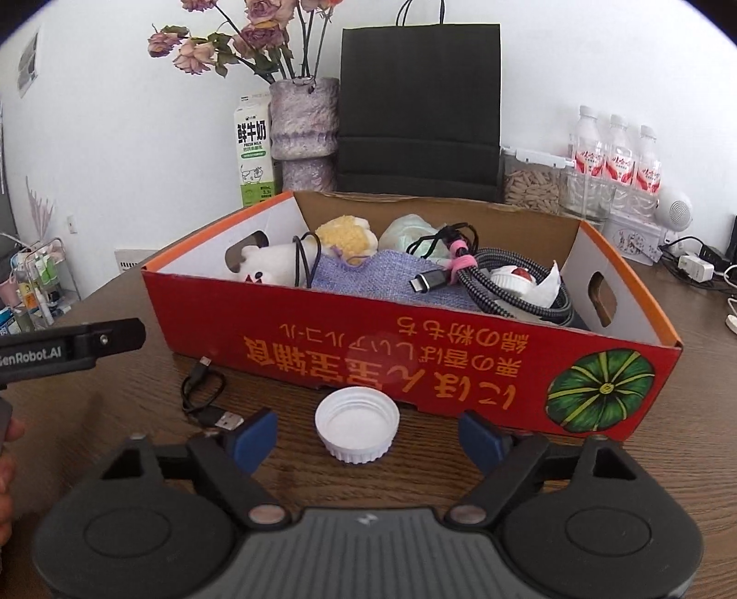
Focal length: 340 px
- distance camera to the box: 17.1 centimetres
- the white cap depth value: 16.8 centimetres
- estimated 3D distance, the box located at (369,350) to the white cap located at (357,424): 3.8 centimetres
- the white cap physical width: 4.1 centimetres
